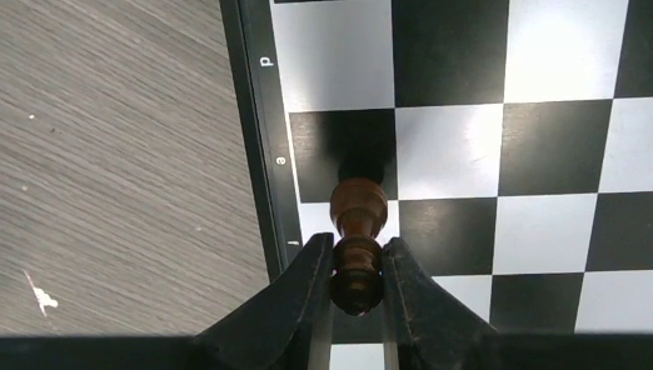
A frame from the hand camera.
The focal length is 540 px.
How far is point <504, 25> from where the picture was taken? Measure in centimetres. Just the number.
14.3
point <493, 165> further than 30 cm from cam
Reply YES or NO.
NO.
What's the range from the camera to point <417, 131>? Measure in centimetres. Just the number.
16.1
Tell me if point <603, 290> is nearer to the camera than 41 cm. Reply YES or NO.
YES.
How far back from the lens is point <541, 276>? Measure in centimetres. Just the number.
18.3
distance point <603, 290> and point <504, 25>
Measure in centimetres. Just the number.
10.2
